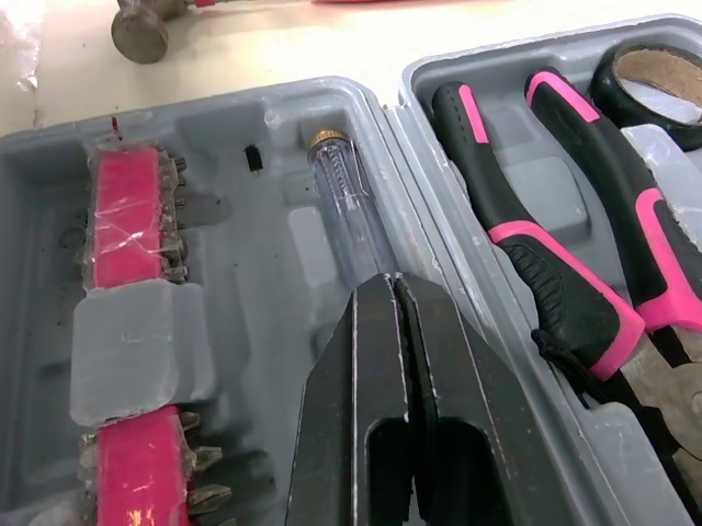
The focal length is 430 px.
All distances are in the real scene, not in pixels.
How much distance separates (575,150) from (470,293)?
6.4 centimetres

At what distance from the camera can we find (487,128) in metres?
0.139

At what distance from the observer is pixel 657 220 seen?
0.112m

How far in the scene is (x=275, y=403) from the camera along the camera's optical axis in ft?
0.333

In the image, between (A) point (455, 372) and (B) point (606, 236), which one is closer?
(A) point (455, 372)

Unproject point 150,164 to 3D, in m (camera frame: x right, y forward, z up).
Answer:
(-0.060, 0.126, 0.030)

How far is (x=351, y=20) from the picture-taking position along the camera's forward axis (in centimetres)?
18.6

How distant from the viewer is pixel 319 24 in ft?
0.608

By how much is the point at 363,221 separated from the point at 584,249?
0.198ft

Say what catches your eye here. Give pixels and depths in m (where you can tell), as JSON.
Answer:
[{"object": "pliers", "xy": [550, 274], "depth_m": 0.105}, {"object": "clear-handled driver", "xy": [346, 204]}, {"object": "open grey case", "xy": [236, 285], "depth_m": 0.116}]

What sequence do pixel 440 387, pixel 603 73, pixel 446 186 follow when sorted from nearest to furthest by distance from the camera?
pixel 440 387, pixel 446 186, pixel 603 73

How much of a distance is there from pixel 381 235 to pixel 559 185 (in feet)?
0.183

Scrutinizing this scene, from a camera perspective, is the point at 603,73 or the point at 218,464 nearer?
the point at 218,464

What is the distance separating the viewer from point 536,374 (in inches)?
3.66

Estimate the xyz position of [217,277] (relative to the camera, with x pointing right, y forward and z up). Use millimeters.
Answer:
(-37, 117, -3)

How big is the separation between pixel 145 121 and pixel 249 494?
4.23 inches

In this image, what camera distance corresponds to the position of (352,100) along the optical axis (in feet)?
0.433

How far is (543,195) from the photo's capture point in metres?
0.123
